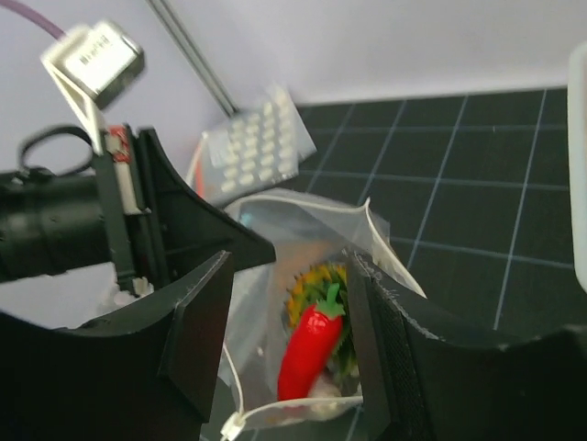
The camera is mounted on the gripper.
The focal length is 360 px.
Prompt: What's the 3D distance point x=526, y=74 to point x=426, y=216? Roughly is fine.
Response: approximately 29 centimetres

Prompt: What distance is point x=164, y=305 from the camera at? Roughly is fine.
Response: approximately 8 centimetres

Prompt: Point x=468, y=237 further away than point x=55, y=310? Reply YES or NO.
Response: NO

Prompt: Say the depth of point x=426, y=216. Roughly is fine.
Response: approximately 49 centimetres

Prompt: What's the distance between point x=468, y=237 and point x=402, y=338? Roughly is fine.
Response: approximately 42 centimetres

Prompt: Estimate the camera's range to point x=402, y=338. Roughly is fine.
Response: approximately 8 centimetres

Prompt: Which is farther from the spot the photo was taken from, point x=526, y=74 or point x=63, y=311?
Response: point x=63, y=311

